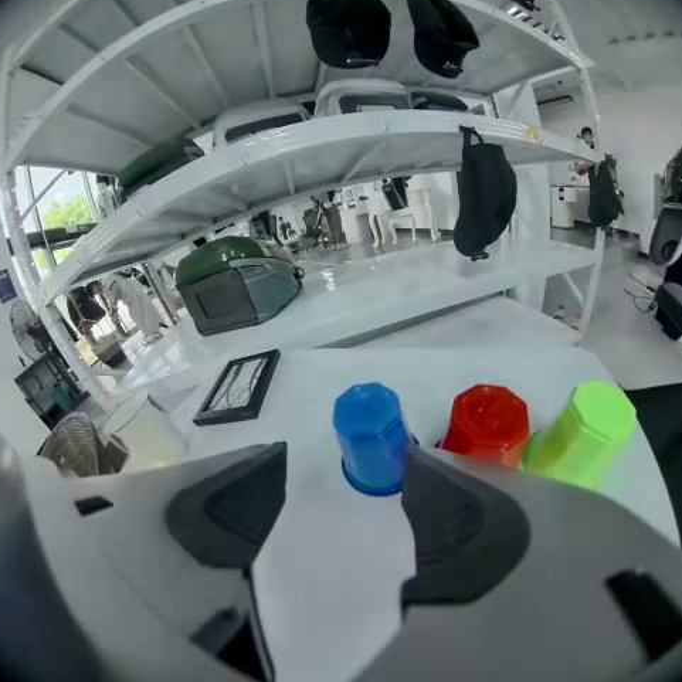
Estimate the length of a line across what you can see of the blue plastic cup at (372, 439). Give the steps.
Real span ≈ 4.6 cm
Edge pixels: (340, 446), (409, 432)
Span in pixels = √((409 - 340)² + (446 - 432)²) = 70 px
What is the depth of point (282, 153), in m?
0.292
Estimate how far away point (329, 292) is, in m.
0.648
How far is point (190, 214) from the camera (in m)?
0.548
